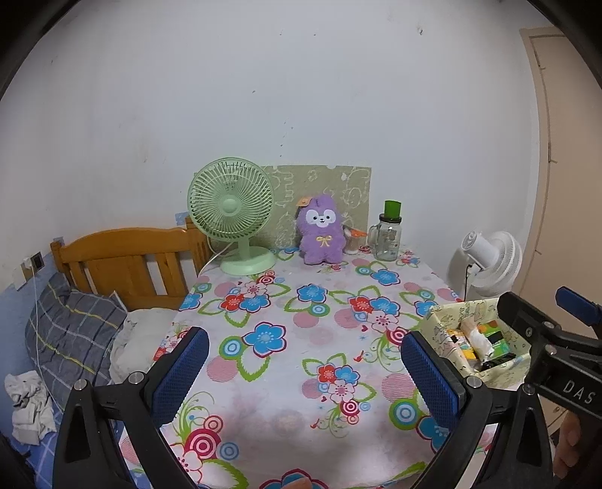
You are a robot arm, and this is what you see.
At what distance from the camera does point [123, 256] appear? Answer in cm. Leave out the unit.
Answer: 72.2
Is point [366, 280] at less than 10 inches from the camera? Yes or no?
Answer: no
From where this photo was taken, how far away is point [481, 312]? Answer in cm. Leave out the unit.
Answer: 33.8
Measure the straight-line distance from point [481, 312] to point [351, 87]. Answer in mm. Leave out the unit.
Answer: 728
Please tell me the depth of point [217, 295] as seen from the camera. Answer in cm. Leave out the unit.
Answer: 54.3
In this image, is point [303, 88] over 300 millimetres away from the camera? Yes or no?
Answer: yes
